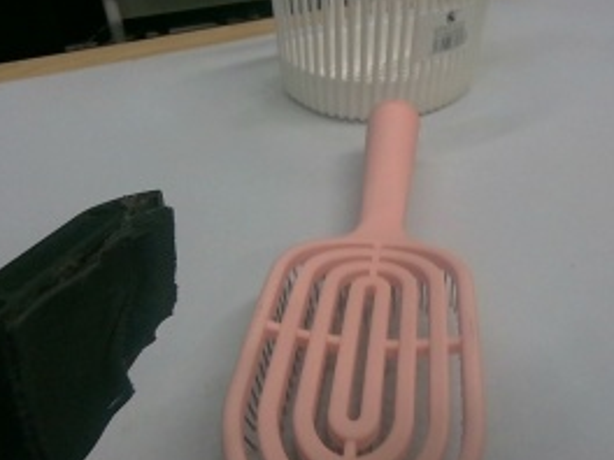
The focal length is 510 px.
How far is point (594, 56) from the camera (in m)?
0.456
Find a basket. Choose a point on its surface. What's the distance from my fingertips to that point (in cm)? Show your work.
Where the fingertips would meet: pixel (415, 226), depth: about 11.4 cm
Basket: pixel (384, 19), depth: about 29.6 cm
Forward = object depth - fingertip depth = 29.6 - 11.4 = 18.2 cm
Right of the fingertips: about -0.2 cm
Down from the fingertips: about -10.9 cm
Straight-line distance = sqrt(forward^2 + right^2 + down^2) = sqrt(18.2^2 + (-0.2)^2 + (-10.9)^2) = 21.2 cm
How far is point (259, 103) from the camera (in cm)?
35.9
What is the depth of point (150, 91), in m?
0.367
